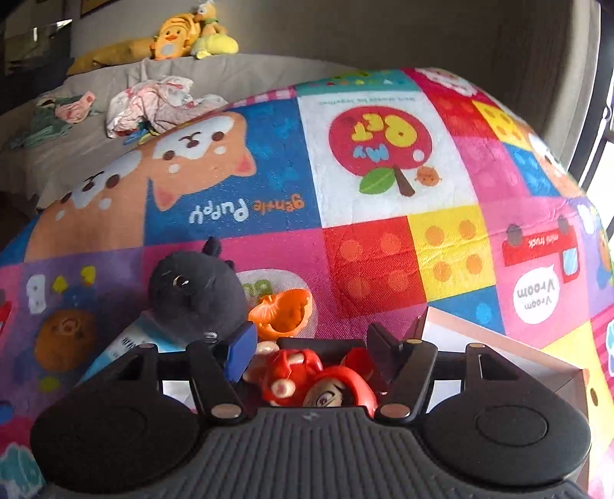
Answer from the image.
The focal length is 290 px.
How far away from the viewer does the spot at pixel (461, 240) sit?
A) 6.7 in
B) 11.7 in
B)

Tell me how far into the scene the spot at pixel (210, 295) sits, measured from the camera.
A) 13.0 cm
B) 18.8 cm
B)

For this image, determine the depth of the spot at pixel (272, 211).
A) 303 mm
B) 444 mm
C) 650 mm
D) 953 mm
A)

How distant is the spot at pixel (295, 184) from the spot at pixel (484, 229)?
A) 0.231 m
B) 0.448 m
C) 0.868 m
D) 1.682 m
A)

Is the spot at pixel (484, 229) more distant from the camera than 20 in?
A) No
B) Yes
A)

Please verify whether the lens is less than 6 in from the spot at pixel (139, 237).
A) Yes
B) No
B)

